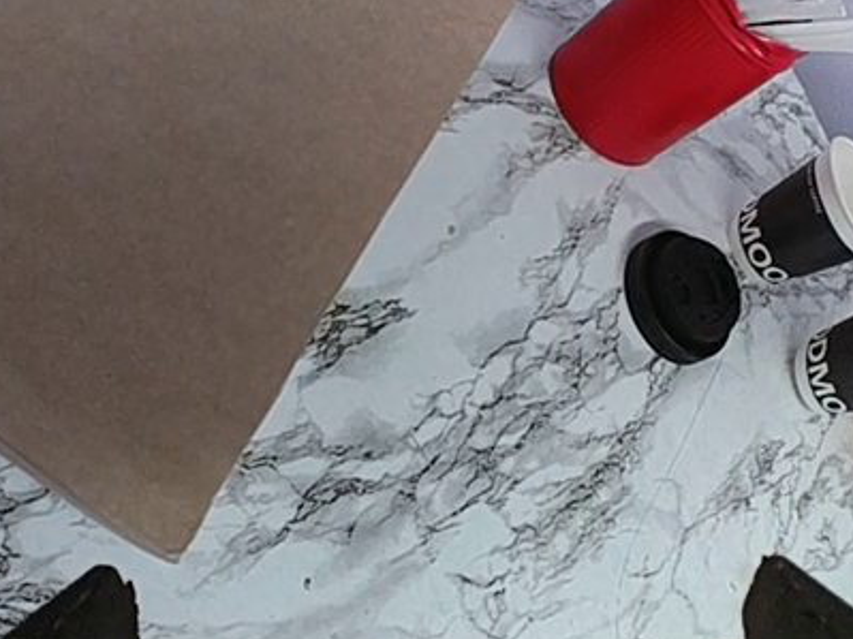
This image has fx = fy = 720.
Suppose the cup and the black lid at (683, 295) swapped spots. In the image, which side of the cup would the black lid then be on: left or right? right
Should a hand pushing the black lid toward the gripper rest on its left side, camera's view? no
Suppose a grasp at the current spot misses the cup. Seen from the camera, which side of the empty grasp is the cup on, left or right? right
If the brown paper bag at (103, 56) gets towed away from the middle of the image, which side goes first, left or right? left
If the brown paper bag at (103, 56) were pushed to the left in the image, would it end up nearer the photo's centre? no
